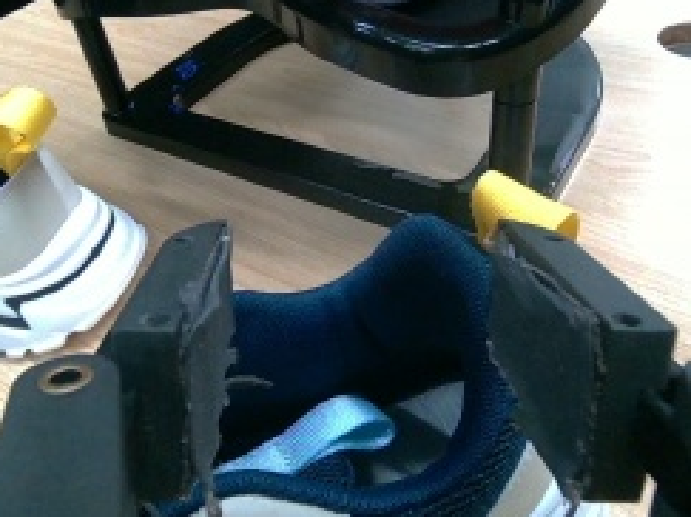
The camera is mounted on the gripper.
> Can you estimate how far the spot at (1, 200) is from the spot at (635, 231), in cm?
Approximately 26.9 cm
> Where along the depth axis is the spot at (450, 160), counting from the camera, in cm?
Approximately 32.6 cm
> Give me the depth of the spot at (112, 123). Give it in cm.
Approximately 37.1 cm
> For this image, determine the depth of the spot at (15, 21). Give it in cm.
Approximately 52.9 cm
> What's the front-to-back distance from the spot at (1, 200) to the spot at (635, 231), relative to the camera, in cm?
Approximately 3.8 cm
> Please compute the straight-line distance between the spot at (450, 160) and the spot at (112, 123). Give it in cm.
Approximately 20.6 cm
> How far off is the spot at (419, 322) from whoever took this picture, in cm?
Approximately 15.5 cm
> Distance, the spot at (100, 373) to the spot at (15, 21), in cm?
Approximately 58.1 cm
